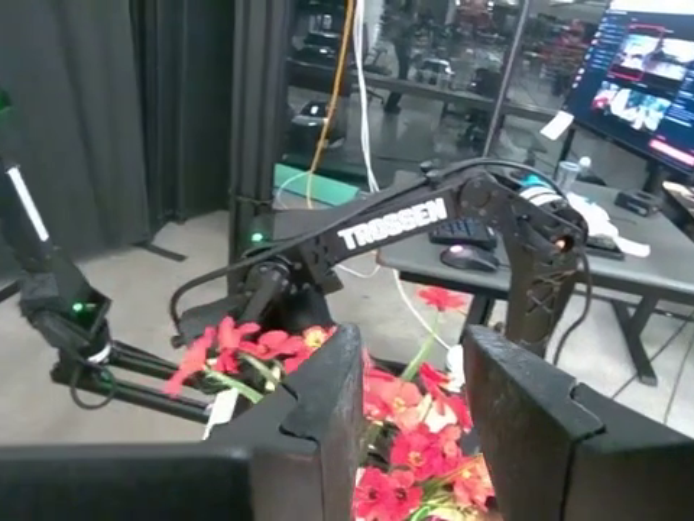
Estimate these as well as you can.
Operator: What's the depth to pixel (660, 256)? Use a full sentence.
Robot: In this image, the depth of pixel (660, 256) is roughly 100 cm.
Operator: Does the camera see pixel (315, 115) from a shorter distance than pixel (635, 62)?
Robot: No.
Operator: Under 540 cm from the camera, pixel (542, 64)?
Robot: Yes.
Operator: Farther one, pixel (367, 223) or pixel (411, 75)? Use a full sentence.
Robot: Between pixel (411, 75) and pixel (367, 223), the one that lies farther from the camera is pixel (411, 75).
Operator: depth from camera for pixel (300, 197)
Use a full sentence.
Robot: From where the picture was taken, pixel (300, 197) is about 328 cm away.
